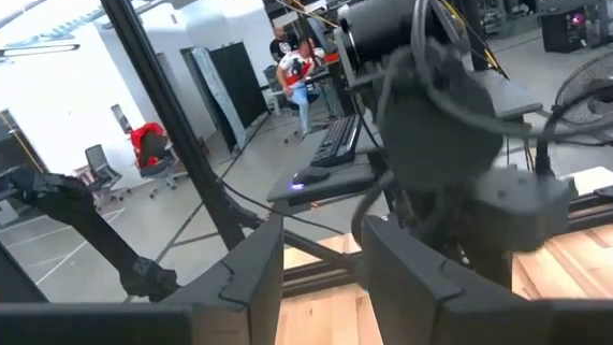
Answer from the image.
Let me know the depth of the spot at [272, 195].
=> approximately 1133 mm
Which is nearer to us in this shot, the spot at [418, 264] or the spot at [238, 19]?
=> the spot at [418, 264]
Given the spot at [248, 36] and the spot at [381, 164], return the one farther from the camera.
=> the spot at [248, 36]
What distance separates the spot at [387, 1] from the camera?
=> approximately 258 mm
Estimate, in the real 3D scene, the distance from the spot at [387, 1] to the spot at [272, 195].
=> approximately 915 mm
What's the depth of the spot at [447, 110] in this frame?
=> approximately 192 mm
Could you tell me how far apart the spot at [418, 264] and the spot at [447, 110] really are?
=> approximately 140 mm
